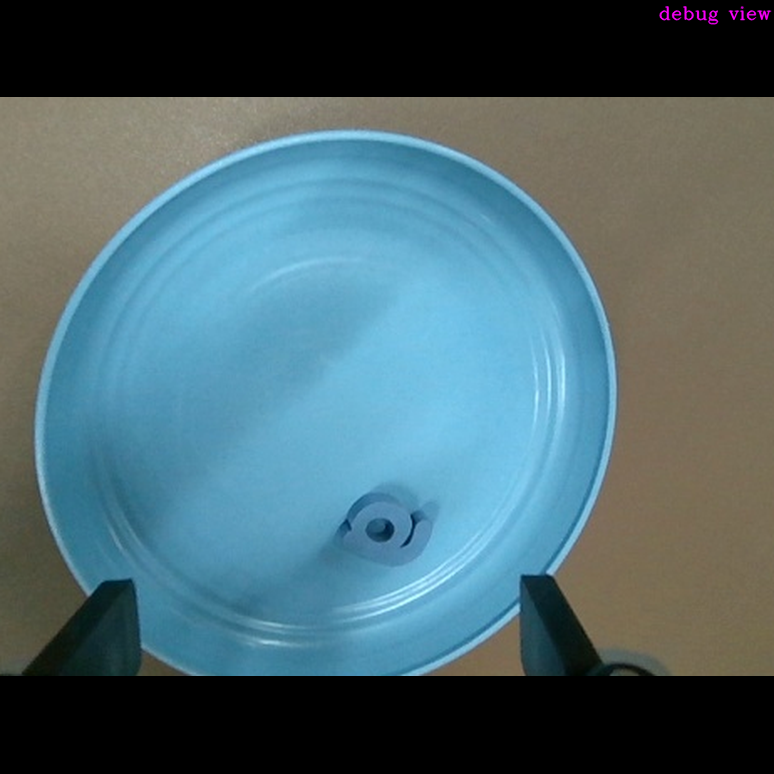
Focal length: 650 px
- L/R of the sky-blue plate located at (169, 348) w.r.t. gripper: Left.
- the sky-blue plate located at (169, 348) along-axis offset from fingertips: 0.058 m.
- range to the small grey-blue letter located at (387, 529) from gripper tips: 0.083 m.
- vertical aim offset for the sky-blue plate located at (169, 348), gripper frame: Up by 0.054 m.
